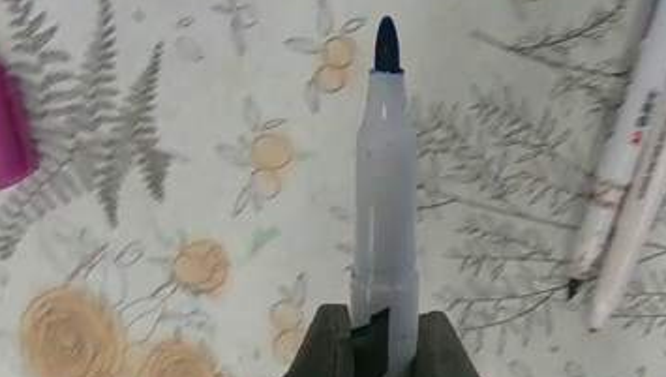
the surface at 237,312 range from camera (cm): 26.0
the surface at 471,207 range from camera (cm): 23.5
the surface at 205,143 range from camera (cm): 25.9
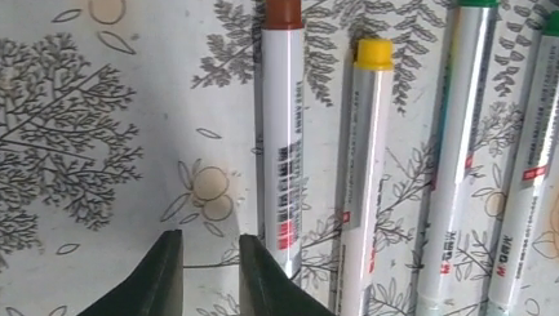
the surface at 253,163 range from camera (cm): 15.3
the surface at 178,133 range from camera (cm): 14.2
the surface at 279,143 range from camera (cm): 14.9
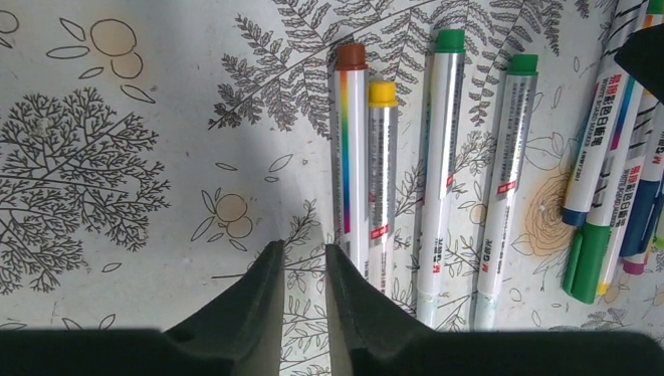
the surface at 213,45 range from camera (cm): 12.4
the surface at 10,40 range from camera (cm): 10.4
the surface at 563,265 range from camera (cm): 21.9
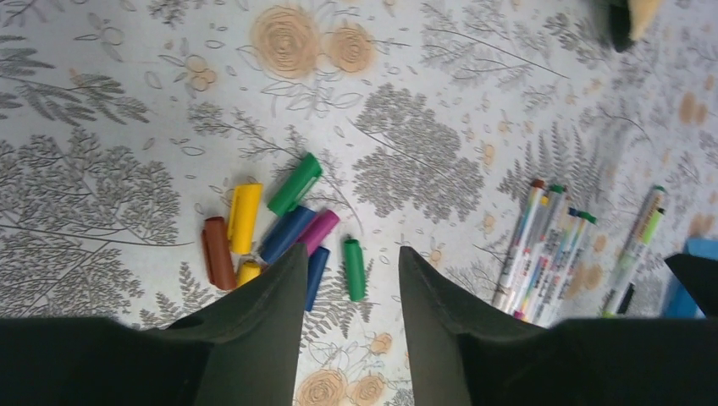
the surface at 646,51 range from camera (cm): 37.6
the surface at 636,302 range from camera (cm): 46.7
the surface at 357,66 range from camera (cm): 23.0
